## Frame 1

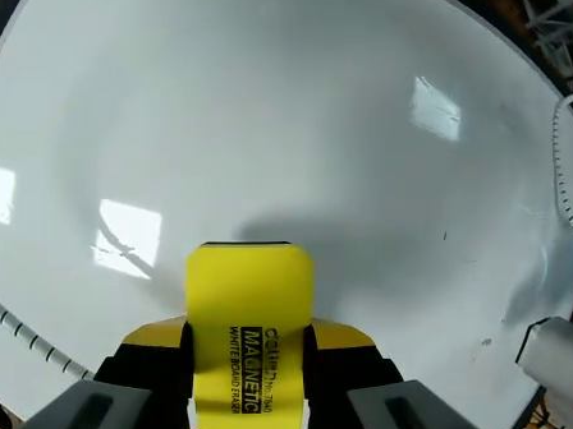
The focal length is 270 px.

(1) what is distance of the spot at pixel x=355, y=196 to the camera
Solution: Roughly 0.163 metres from the viewpoint.
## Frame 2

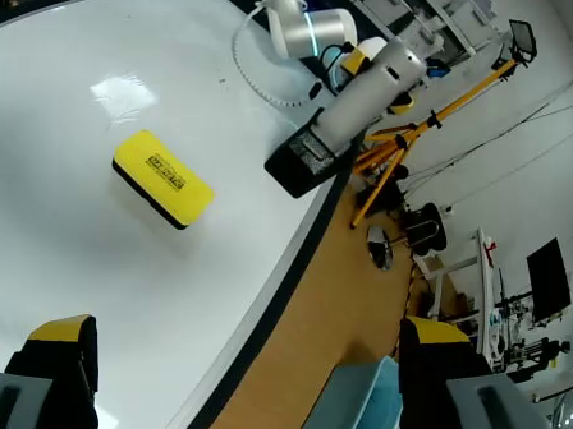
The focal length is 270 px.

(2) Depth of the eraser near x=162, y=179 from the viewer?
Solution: I'd estimate 0.242 metres.
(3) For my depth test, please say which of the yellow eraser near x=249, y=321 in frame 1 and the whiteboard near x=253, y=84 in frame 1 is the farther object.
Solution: The whiteboard, it's more distant.
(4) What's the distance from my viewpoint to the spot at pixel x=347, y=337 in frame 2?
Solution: Roughly 1.463 metres.
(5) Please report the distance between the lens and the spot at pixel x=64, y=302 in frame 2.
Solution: Maybe 0.161 metres.
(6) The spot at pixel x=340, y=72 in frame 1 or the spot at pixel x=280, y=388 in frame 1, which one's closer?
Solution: Pretty sure it's the spot at pixel x=280, y=388 in frame 1.
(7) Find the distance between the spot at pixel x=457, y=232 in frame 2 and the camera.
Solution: The camera is 2.579 metres from the spot at pixel x=457, y=232 in frame 2.
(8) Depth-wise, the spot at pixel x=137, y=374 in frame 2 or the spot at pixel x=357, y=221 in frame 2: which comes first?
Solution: The spot at pixel x=137, y=374 in frame 2 is nearer the lens.
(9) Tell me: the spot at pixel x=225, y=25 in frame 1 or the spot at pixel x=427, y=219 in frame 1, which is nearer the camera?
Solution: The spot at pixel x=225, y=25 in frame 1 is closer.
